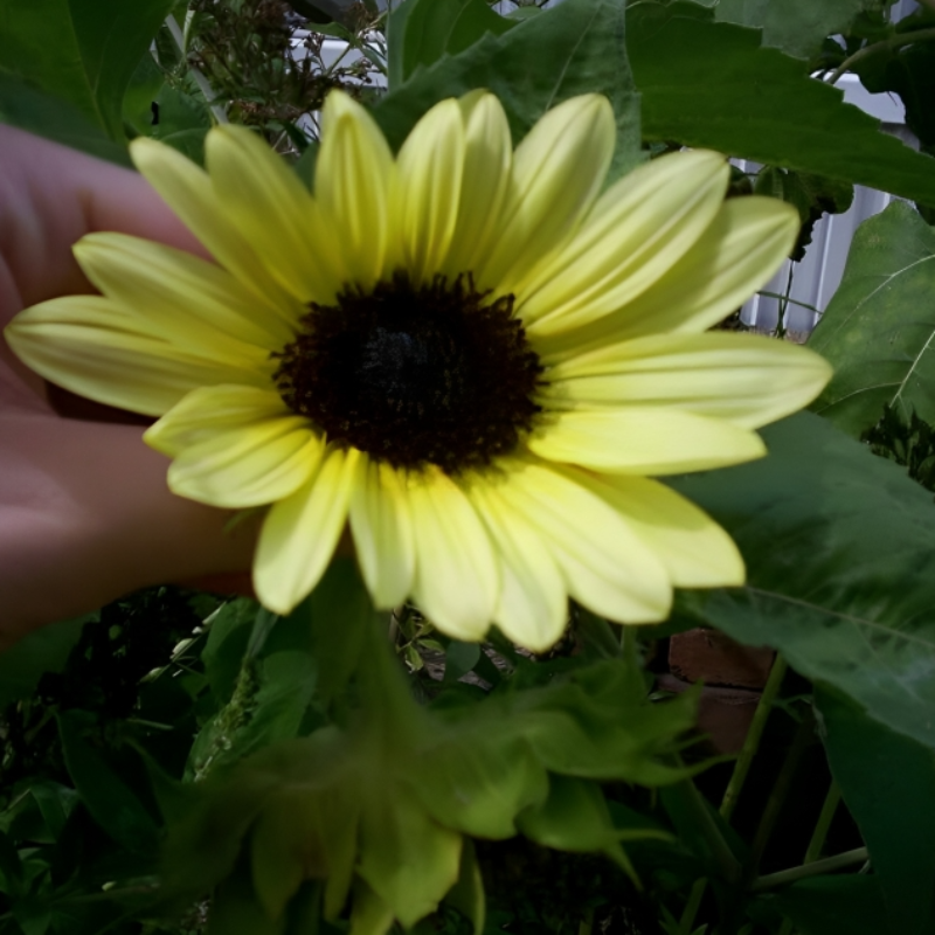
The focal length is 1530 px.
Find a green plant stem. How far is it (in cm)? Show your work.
Pixel: (753, 738)
Edges: (724, 818), (782, 657)
Span in the image = √((782 - 724)² + (818 - 657)²) = 171 px
True span ≈ 4.9 cm
Distance from the camera = focal length × true span / span in the image = 1530 × 4.9 / 171 = 43.8 cm
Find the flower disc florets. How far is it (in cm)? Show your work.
Pixel: (414, 373)
Edges: (276, 357), (533, 387)
Span in the image = √((533 - 276)² + (387 - 357)²) = 259 px
True span ≈ 4.7 cm
Distance from the camera = focal length × true span / span in the image = 1530 × 4.7 / 259 = 27.8 cm
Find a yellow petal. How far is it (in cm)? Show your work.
Pixel: (694, 376)
Edges: (549, 376), (830, 376)
Span in the image = 830 - 549 = 281 px
True span ≈ 4.5 cm
Distance from the camera = focal length × true span / span in the image = 1530 × 4.5 / 281 = 24.5 cm
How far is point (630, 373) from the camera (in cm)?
25.7
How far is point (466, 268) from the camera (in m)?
0.268
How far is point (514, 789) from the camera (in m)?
0.230
